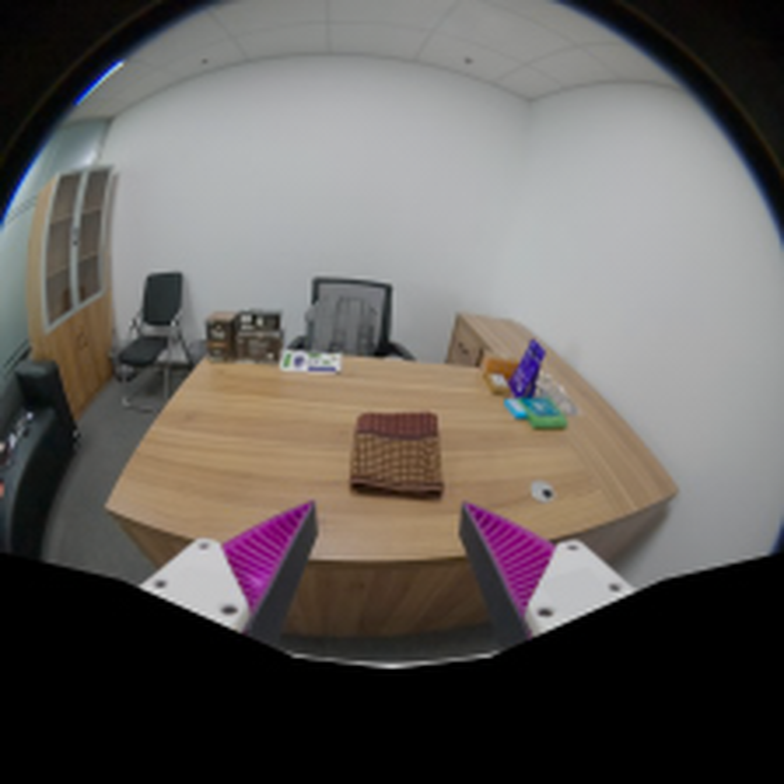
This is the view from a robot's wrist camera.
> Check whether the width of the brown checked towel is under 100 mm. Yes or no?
no
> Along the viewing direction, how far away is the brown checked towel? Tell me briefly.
In camera coordinates, the brown checked towel has a depth of 620 mm.
